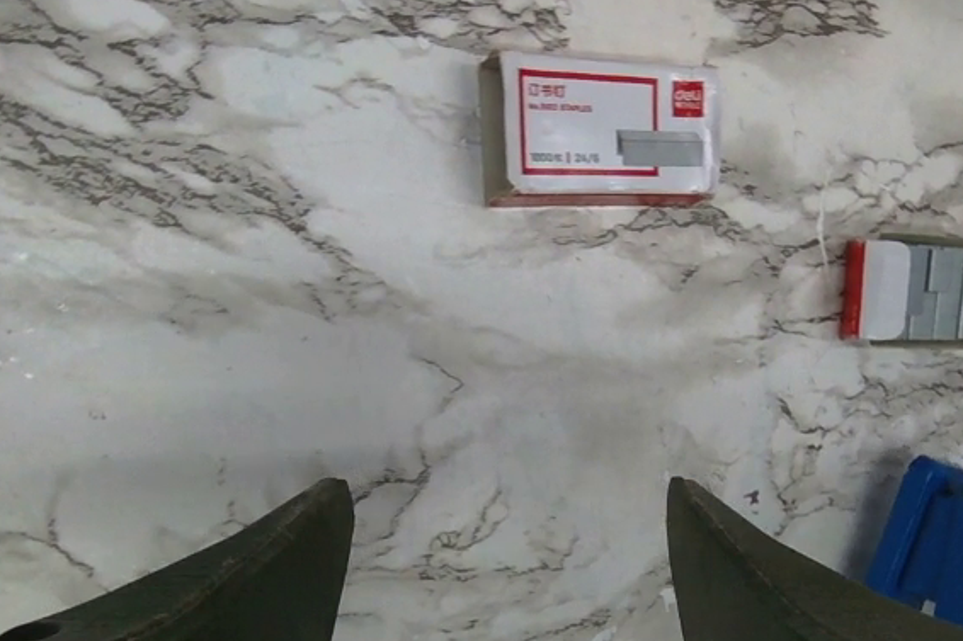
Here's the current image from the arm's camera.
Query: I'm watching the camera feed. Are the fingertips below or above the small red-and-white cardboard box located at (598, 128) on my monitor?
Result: below
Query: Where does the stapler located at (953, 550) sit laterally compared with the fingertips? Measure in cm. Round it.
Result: 16 to the right
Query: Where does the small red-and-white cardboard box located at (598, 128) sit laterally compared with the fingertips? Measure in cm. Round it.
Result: 2 to the right
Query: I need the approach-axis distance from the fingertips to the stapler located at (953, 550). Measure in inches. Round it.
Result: 2
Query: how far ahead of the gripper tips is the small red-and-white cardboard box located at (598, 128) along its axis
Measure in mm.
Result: 107
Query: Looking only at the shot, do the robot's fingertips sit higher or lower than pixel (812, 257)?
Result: lower
